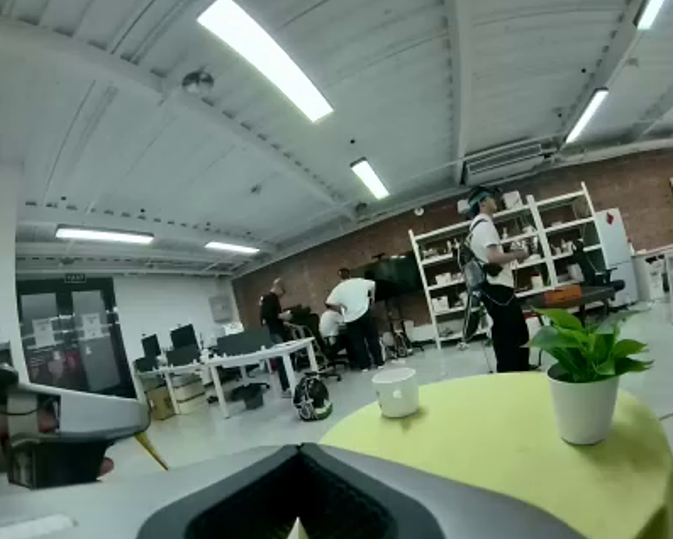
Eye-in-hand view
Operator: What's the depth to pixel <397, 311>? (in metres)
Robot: 4.604
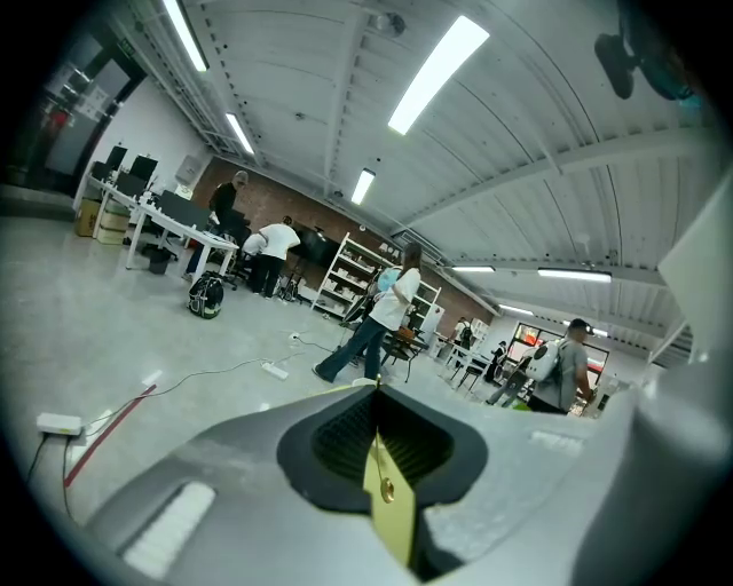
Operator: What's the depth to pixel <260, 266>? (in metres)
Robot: 2.898
